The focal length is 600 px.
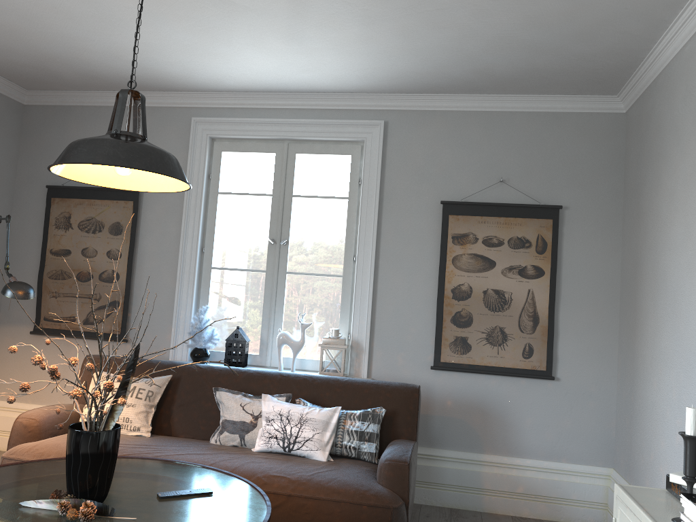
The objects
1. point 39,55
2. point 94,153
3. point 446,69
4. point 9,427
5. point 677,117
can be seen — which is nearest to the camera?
point 94,153

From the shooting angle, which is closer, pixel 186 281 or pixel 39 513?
pixel 39 513

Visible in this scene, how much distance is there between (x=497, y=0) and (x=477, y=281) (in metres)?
1.80

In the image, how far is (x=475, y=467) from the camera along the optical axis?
12.8 ft

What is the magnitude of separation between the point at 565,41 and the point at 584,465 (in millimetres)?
2564

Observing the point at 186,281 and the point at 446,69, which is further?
the point at 186,281

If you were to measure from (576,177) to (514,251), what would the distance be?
2.12 ft

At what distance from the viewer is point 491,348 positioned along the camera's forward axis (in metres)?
3.96

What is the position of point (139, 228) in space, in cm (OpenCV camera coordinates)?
(-155, -21, 450)

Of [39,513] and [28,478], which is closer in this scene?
[39,513]

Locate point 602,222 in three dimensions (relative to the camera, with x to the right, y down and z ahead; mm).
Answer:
(1665, -226, 3942)

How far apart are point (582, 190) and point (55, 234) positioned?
3.81 meters

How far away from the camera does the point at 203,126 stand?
14.6 feet

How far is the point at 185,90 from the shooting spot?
14.5 ft

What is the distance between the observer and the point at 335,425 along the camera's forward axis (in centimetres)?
324

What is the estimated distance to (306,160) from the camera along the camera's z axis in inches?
172

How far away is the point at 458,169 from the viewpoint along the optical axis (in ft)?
13.6

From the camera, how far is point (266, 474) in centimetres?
290

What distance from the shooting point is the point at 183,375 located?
3.70 m

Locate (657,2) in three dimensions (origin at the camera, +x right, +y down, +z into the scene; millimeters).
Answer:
(1417, -1166, 2759)

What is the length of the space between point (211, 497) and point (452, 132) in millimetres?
2857

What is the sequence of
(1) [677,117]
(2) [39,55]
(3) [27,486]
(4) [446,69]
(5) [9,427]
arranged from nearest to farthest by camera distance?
(3) [27,486]
(1) [677,117]
(4) [446,69]
(2) [39,55]
(5) [9,427]

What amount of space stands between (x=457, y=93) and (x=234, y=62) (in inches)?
58.7
